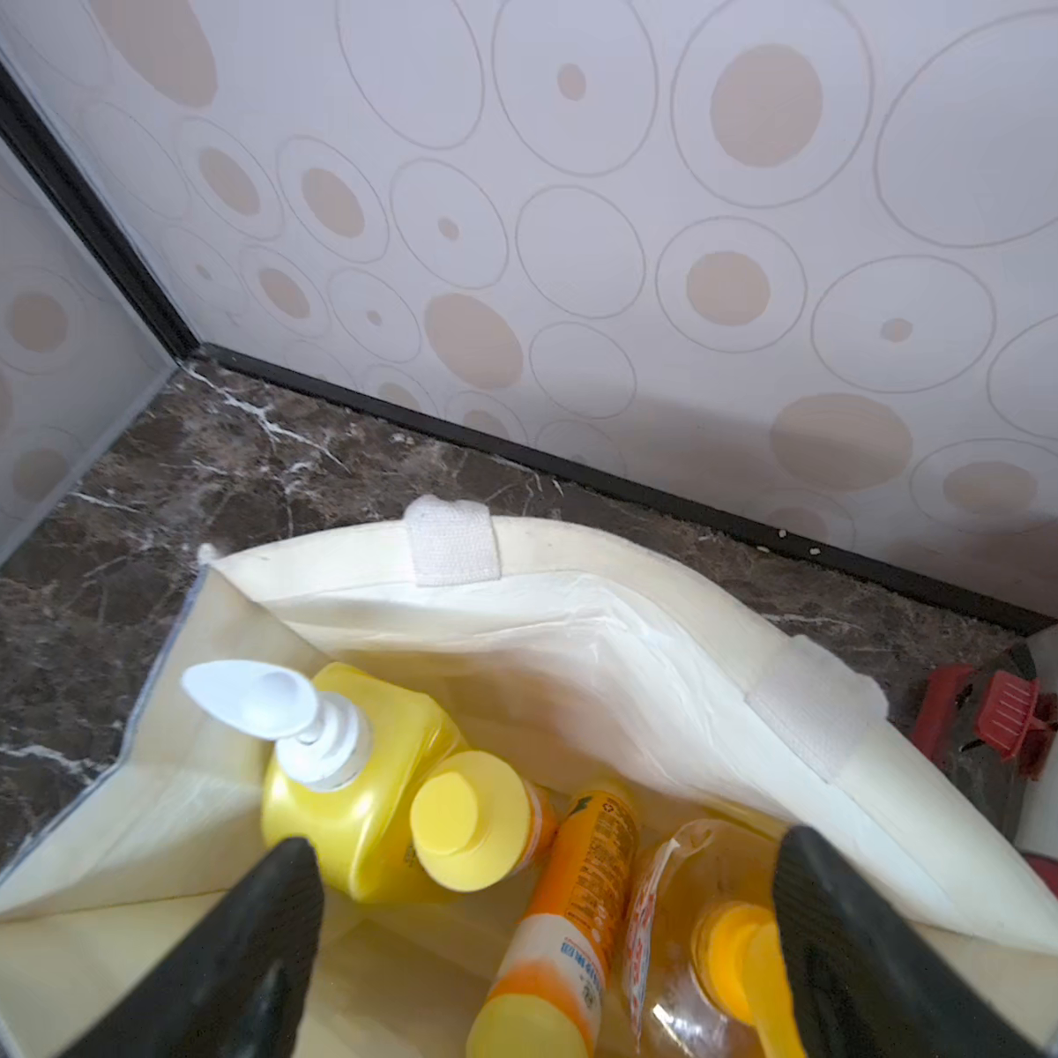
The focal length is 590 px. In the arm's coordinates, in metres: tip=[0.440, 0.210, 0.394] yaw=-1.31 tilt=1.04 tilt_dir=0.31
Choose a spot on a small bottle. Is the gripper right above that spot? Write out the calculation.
Small bottle: at (481, 821)
Spot straight below the gripper: (589, 922)
Error right in the image ≈ -0.037 m
Error up in the image ≈ 0.027 m
Image right, in the arm's axes = (cos(yaw), sin(yaw)) = (cos(-1.31), sin(-1.31)) = (0.258, -0.966)
Image up, in the arm's axes = (-sin(yaw), cos(yaw)) = (0.966, 0.258)
Move = error right · image right + error up · image up = -0.037 · (0.258, -0.966) + 0.027 · (0.966, 0.258) = (0.017, 0.043) m
New position = tip + move = (0.440, 0.210) + (0.017, 0.043) = (0.457, 0.253) m
Distance to move = √(0.017² + 0.043²) = 0.046 m
Lined up (within 0.02 m)? 0.046 ≥ 0.02, so no
